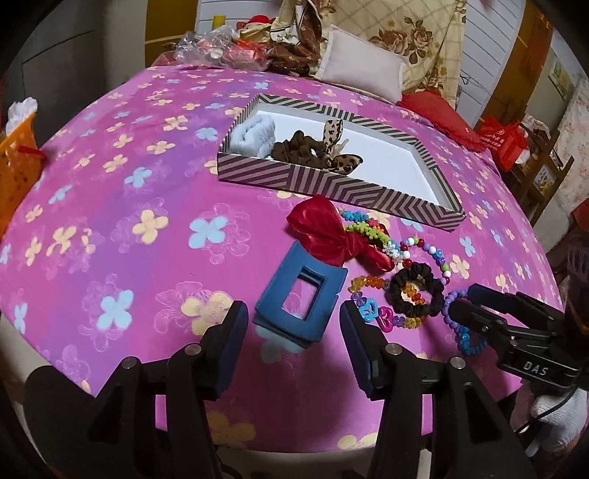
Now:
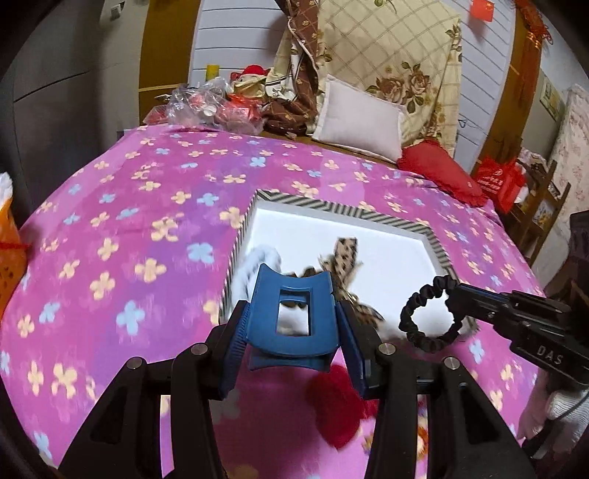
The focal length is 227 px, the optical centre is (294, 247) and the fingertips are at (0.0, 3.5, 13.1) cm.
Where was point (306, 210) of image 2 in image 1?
[302, 112]
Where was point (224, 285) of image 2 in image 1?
[225, 136]
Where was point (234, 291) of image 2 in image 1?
[233, 136]
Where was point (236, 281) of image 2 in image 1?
[236, 131]
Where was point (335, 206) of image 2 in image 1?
[327, 109]
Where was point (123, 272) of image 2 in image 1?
[136, 152]
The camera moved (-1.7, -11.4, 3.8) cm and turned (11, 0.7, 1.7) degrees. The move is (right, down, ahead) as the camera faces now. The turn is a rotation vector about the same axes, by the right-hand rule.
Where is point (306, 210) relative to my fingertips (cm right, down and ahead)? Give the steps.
Match in image 1: (302, 112)
Lens distortion: too large to triangulate
Estimated depth: about 36.5 cm
Right of the camera = (x - centre x) * depth / focal length = (306 - 294) * 36.5 / 227 = 1.9 cm
Down from the camera = (y - centre y) * depth / focal length = (210 - 247) * 36.5 / 227 = -5.9 cm
From the fingertips = (right, down, depth) - fingertips = (1.9, -5.9, 36.5) - (0.0, 3.5, 13.1) = (1.9, -9.4, 23.4) cm
Is that point where the fingertips would close? no
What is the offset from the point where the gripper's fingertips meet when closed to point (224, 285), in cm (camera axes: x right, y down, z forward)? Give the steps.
Match in image 1: (225, 136)
Lens distortion: too large to triangulate
Estimated depth: about 20.6 cm
Right of the camera: about -6.6 cm
Down from the camera: about 3.6 cm
From the fingertips = (right, down, depth) - fingertips = (-6.6, 3.6, 20.6) - (0.0, 3.5, 13.1) = (-6.6, 0.1, 7.5) cm
Is that point where the fingertips would close? no
